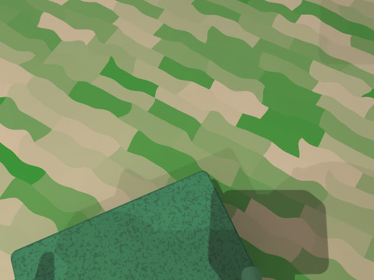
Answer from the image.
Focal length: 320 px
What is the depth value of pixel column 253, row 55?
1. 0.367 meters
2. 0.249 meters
2
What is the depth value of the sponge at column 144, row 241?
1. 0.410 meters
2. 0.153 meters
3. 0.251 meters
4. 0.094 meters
2
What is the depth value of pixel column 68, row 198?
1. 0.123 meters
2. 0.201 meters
2
